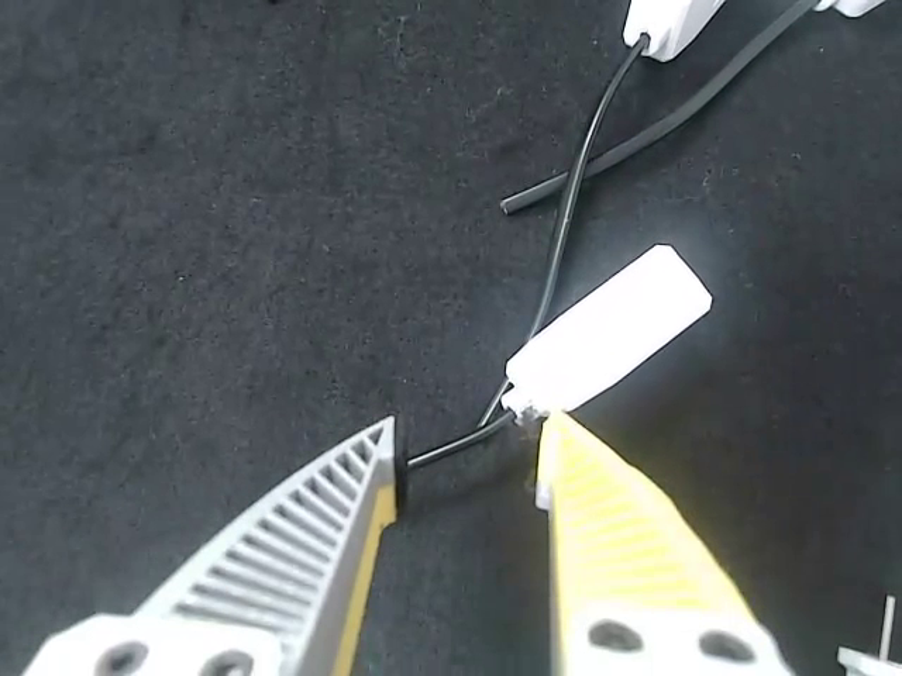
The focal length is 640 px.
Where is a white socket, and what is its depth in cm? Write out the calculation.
Pixel: (609, 342)
Endpoints: (507, 409), (692, 270)
Span in the image = sqrt((692 - 507)^2 + (409 - 270)^2) = 231 px
Actual span ≈ 5.7 cm
Distance = focal length * actual span / span in the image = 640 * 5.7 / 231 = 15.8 cm
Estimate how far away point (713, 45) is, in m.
0.213
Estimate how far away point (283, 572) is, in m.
0.087
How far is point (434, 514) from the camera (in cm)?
17.1
